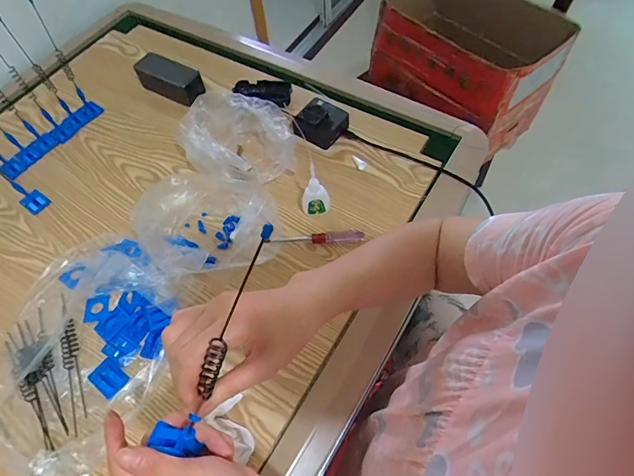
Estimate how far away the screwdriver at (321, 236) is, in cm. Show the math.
Edges: (265, 241), (365, 237)
True size parallel to the image plane ≈ 15.1 cm
Size in pixels = sqrt((365 - 265)^2 + (241 - 237)^2) = 100 px
Focal length ≈ 410 px
Depth = focal length * true size / size in pixels = 410 * 15.1 / 100 = 61.9 cm
